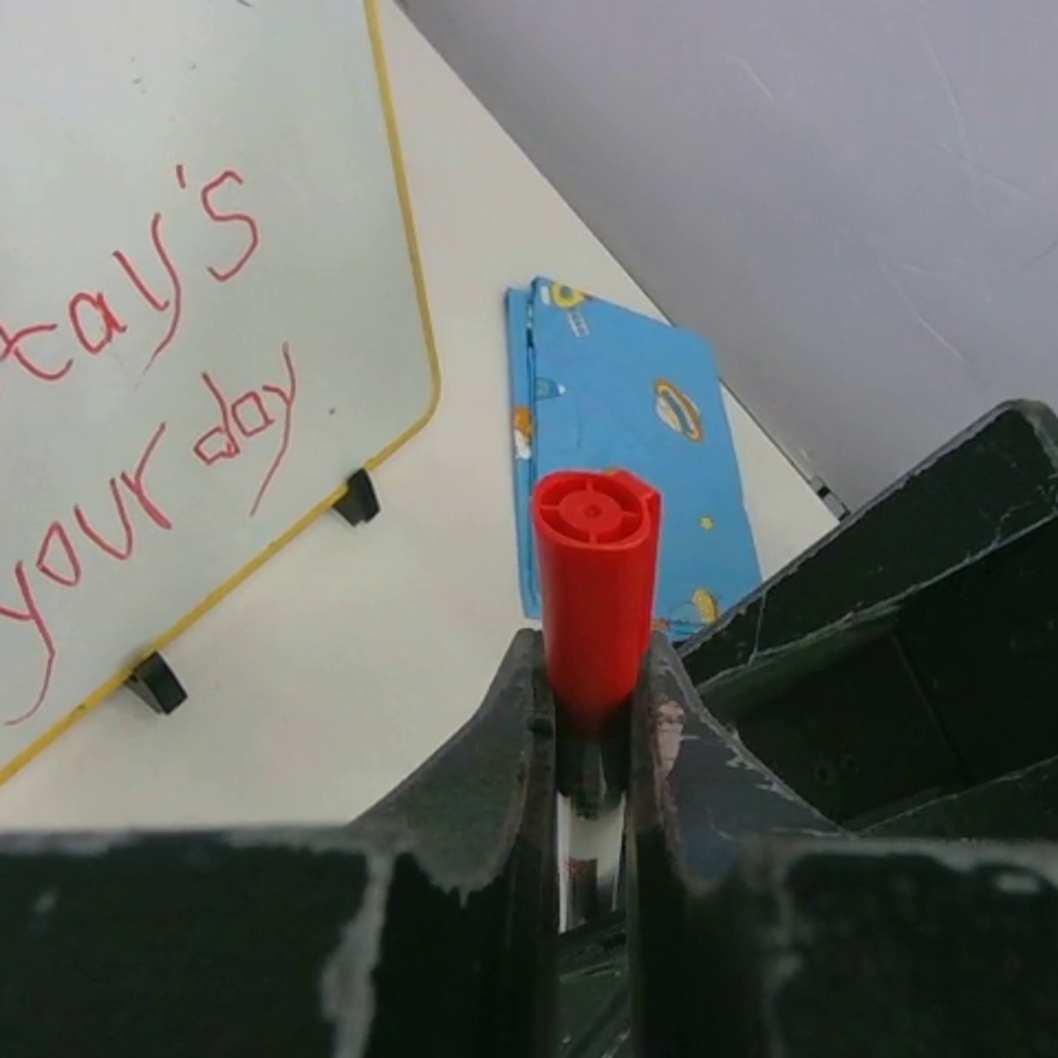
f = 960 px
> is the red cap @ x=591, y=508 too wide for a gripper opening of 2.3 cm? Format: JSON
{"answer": false}
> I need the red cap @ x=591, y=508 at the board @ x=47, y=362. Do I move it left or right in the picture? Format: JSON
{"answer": "left"}
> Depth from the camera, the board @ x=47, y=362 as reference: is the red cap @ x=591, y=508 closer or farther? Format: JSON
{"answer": "closer"}
